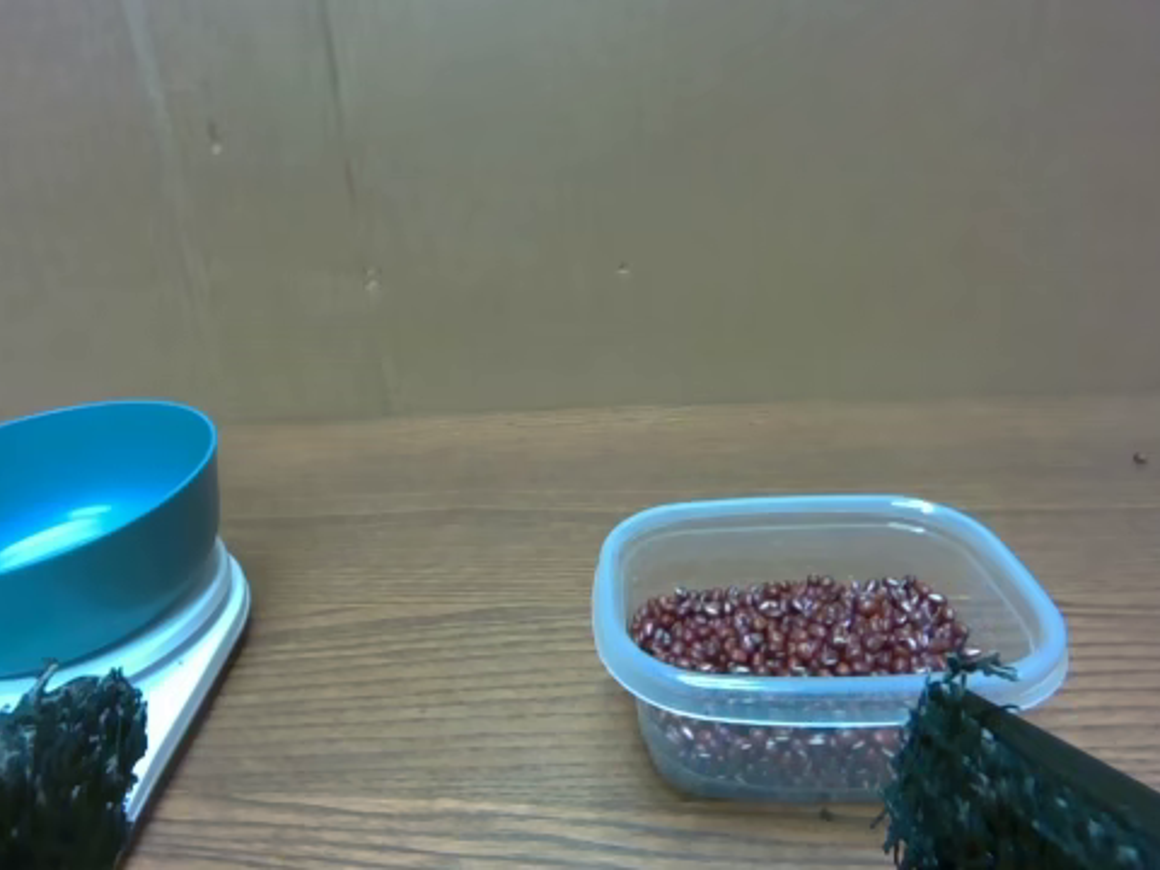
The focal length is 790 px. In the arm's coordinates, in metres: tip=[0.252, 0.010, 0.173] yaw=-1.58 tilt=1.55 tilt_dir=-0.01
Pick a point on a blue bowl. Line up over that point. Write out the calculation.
Blue bowl: pixel (18, 537)
Where the gripper would land: below the image
Offset right in the image ≈ -0.284 m
Offset up in the image ≈ 0.276 m
Image right, in the arm's axes = (cos(yaw), sin(yaw)) = (cos(-1.58), sin(-1.58)) = (-0.009, -1.000)
Image up, in the arm's axes = (-sin(yaw), cos(yaw)) = (1.000, -0.009)
Move = offset right × image right + offset up × image up = -0.284 × (-0.009, -1.000) + 0.276 × (1.000, -0.009) = (0.279, 0.282) m
Target = tip + move = (0.252, 0.010) + (0.279, 0.282) = (0.531, 0.292) m
Distance to move = √(0.279² + 0.282²) = 0.397 m
Already lined up (within 0.02 m)? 0.397 ≥ 0.02, so no
